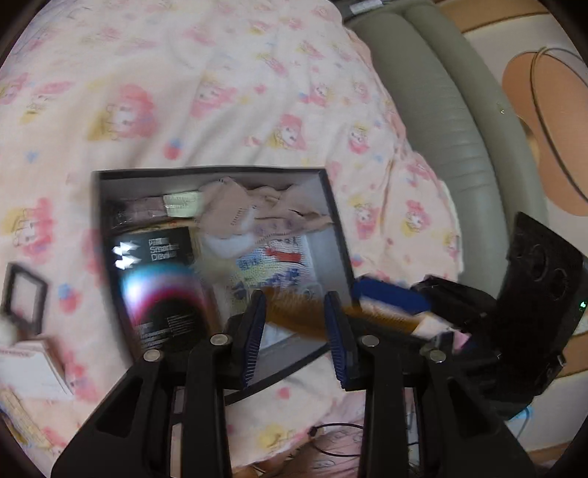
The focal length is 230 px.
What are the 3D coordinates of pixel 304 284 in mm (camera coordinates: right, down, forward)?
(16, 70, 347)

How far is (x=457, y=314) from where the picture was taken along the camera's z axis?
0.14 metres

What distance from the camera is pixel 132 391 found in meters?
0.06

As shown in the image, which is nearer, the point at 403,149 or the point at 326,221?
the point at 326,221

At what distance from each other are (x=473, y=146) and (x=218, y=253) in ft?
2.85

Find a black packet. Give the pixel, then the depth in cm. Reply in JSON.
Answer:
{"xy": [162, 287], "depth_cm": 22.1}

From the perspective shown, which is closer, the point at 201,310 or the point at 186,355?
the point at 186,355

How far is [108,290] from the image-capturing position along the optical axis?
187 mm

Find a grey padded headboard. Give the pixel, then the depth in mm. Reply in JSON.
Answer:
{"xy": [443, 109], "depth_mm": 618}

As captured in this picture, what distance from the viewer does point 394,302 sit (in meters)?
0.15

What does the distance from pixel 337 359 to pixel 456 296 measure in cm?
13.7

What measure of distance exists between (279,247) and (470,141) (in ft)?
2.58

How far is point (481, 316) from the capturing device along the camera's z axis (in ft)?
0.40

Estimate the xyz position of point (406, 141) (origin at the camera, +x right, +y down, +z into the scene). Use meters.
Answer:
(0.381, -0.331, 0.657)

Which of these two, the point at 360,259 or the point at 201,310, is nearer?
the point at 201,310

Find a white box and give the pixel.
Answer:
(29,368)

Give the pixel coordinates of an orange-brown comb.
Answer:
[306,313]

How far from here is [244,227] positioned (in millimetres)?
295

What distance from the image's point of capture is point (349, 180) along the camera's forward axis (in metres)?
0.49

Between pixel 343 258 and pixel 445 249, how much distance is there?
1.177ft

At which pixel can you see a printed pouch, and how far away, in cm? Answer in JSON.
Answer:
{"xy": [273, 268], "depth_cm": 32.3}

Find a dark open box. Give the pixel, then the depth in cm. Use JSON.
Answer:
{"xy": [331, 206], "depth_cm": 33.4}

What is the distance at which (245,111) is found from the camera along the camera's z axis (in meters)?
0.34
